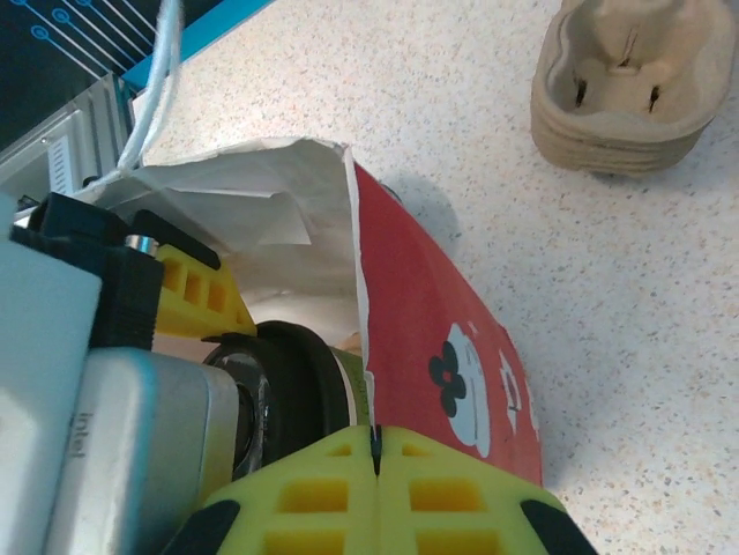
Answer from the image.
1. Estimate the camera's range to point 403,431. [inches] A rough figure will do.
roughly 3 in
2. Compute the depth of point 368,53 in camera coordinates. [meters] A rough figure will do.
roughly 0.47 m
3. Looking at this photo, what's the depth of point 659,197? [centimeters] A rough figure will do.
roughly 33 cm
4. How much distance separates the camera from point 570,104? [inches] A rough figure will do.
roughly 12 in
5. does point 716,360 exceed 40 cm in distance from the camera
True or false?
false
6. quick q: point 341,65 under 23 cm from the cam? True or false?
false
